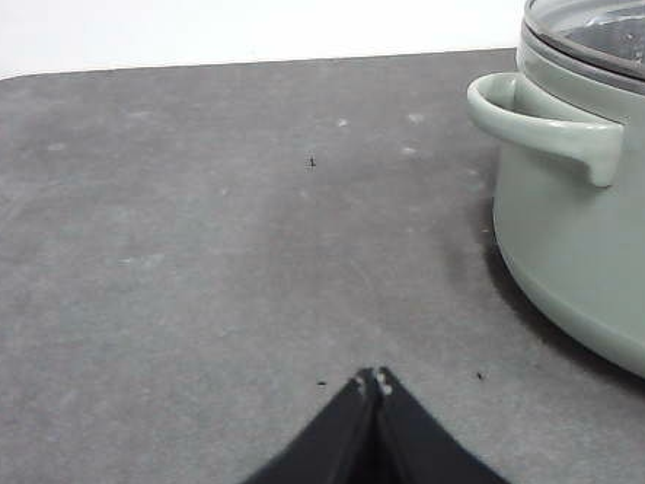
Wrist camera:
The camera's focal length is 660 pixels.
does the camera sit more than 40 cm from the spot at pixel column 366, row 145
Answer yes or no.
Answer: yes
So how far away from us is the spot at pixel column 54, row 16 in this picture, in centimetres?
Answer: 73.9 cm
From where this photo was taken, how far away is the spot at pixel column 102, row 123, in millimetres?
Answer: 624 mm
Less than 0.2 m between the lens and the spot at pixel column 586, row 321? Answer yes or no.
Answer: no
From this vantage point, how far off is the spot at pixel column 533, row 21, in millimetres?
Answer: 290 mm
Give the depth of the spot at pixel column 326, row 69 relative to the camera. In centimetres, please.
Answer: 72.7 cm
